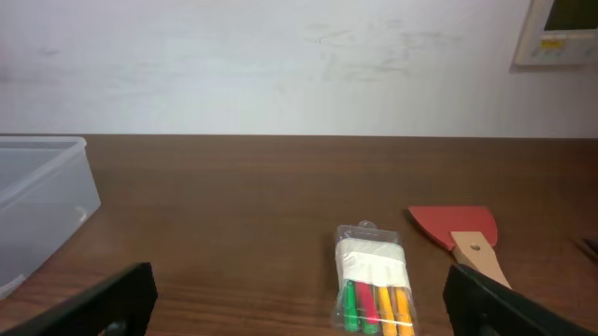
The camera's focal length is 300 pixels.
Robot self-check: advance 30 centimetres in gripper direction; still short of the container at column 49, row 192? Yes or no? No
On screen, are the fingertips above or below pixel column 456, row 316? Above
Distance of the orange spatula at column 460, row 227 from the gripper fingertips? 32.0 centimetres
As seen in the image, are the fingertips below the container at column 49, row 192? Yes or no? Yes
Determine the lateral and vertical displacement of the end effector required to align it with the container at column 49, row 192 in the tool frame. 26.7 centimetres left, then 8.8 centimetres down
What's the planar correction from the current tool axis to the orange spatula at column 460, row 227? 18.9 centimetres right, then 13.8 centimetres down
